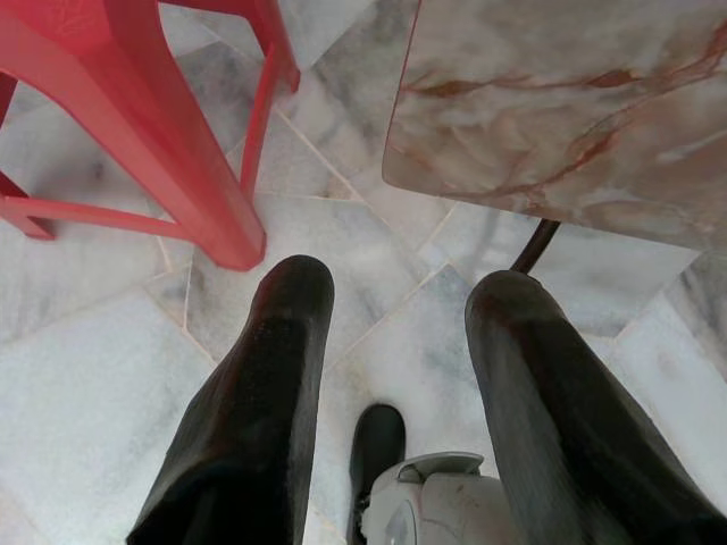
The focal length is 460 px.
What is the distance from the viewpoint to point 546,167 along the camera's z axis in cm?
35.5

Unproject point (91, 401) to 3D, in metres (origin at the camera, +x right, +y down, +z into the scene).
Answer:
(-0.368, 0.179, 0.618)

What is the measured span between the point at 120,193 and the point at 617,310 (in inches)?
29.97

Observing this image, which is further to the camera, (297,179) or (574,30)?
(297,179)

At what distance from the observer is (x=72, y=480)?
59.8 centimetres

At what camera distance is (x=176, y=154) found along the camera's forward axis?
1.285ft

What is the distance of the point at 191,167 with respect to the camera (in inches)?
16.47

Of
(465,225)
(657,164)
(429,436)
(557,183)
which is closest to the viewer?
(657,164)

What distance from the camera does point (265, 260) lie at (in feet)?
2.211

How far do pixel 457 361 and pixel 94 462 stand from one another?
0.505 meters

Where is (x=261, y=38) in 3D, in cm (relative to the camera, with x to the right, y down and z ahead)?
(-14.0, -31.1, 62.1)

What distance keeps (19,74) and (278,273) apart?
0.275 metres

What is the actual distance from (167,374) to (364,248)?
1.067 ft

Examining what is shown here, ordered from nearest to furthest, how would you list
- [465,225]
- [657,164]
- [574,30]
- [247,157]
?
1. [574,30]
2. [657,164]
3. [247,157]
4. [465,225]

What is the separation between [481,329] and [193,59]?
0.780m

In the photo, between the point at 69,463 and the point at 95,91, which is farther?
the point at 69,463

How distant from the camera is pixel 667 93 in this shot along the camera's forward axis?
25.9cm

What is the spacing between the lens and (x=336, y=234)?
0.689m

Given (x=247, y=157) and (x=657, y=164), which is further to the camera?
(x=247, y=157)

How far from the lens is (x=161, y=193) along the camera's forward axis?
425 mm

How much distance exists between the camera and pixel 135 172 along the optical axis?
0.386 m

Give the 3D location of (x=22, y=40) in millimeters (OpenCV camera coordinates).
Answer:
(-183, -122, 247)

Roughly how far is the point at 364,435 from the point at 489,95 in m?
0.462
